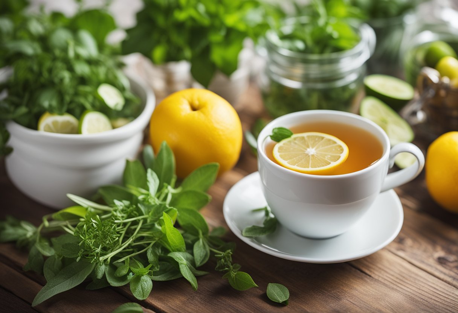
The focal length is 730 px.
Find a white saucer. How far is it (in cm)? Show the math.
Pixel: (310, 248)
Opposite edges: (225, 218), (396, 236)
Span in the image = √((396 − 225)² + (236 − 218)²) = 172 px
Actual span ≈ 13.8 cm
Depth = focal length × actual span ÷ span in the image = 730 × 13.8 ÷ 172 = 58.6 cm
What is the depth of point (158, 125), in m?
0.65
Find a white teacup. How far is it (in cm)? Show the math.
Pixel: (330, 190)
Opposite edges: (264, 195), (423, 159)
Span in the image = √((423 − 264)² + (195 − 159)²) = 163 px
Actual span ≈ 12.5 cm
Depth = focal length × actual span ÷ span in the image = 730 × 12.5 ÷ 163 = 56.0 cm
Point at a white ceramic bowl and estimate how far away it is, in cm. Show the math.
Pixel: (74, 157)
Opposite edges: (12, 179), (149, 119)
Span in the image = √((149 − 12)² + (179 − 119)²) = 150 px
Actual span ≈ 13.2 cm
Depth = focal length × actual span ÷ span in the image = 730 × 13.2 ÷ 150 = 64.2 cm
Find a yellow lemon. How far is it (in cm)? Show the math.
Pixel: (197, 130)
Opposite edges: (154, 110), (240, 149)
Span in the image = √((240 − 154)² + (149 − 110)²) = 94 px
Actual span ≈ 8.3 cm
Depth = focal length × actual span ÷ span in the image = 730 × 8.3 ÷ 94 = 64.5 cm
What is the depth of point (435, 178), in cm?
63.1
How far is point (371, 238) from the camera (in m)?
0.58
